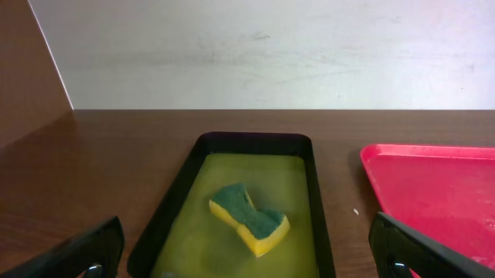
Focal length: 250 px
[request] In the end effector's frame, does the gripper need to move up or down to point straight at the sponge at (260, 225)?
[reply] Down
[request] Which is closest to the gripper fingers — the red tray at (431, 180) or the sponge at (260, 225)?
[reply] The sponge
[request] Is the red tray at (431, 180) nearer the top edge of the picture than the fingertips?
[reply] Yes
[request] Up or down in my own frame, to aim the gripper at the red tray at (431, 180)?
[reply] Down
